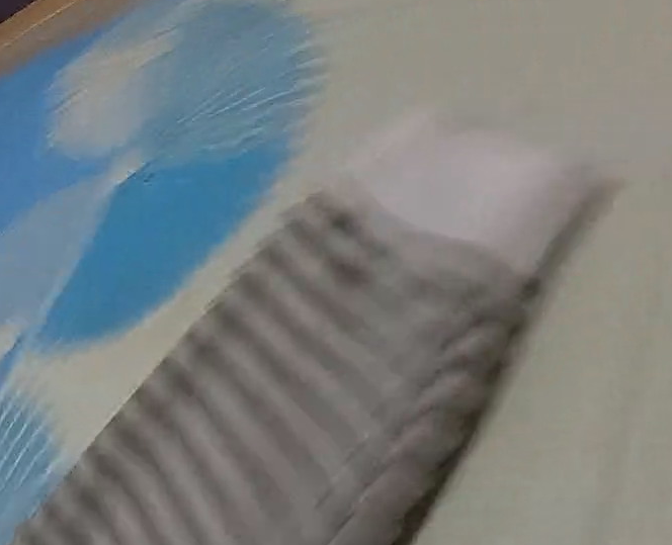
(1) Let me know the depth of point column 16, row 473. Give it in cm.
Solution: It's 33.4 centimeters away.
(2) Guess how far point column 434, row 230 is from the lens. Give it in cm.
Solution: About 26.5 centimeters from the camera.
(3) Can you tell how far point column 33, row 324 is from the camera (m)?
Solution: Close to 0.405 meters.
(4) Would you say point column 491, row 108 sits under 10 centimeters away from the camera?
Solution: No.
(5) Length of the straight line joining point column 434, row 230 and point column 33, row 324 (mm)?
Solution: Best guess: 251 millimeters.
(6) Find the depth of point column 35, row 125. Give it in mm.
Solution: Around 586 millimeters.
